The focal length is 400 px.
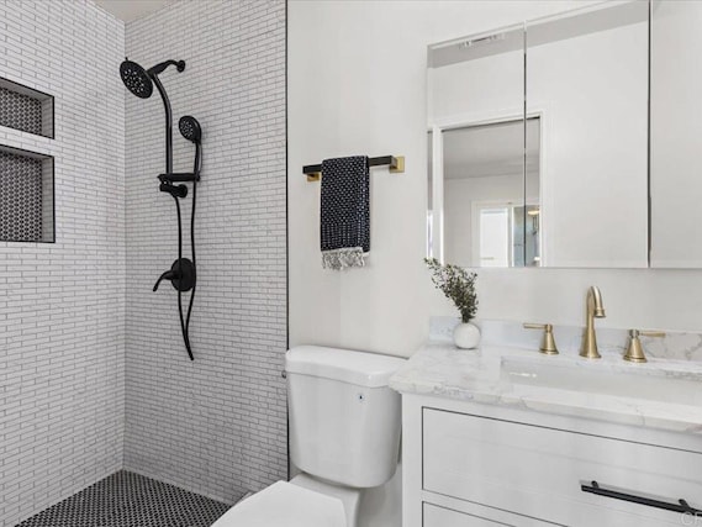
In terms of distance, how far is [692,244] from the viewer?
1.19 meters

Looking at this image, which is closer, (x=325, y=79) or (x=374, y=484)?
(x=374, y=484)

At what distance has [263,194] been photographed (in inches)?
71.9

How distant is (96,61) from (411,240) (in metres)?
1.96

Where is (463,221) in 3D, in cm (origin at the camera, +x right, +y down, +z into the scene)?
(41, -15, 146)

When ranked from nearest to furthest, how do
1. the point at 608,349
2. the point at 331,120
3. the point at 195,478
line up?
the point at 608,349 → the point at 331,120 → the point at 195,478

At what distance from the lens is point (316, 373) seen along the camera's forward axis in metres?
1.42

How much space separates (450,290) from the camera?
4.59 ft

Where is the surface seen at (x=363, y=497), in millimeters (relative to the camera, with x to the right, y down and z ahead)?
(49, 922, 1576)

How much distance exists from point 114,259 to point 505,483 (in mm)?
2155

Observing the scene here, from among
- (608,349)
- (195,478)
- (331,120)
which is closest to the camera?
(608,349)

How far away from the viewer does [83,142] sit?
6.73ft

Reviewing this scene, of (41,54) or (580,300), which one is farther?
(41,54)

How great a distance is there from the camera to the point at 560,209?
133 centimetres

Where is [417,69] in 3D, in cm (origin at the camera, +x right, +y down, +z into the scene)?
(25, -74, 152)

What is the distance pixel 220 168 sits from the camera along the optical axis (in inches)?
76.2

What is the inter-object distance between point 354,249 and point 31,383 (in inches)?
64.2

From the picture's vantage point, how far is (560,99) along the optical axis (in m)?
1.33

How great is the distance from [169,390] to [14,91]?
159cm

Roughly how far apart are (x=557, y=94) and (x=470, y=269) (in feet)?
2.12

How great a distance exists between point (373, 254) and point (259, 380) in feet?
2.67

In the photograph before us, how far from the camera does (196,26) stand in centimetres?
199
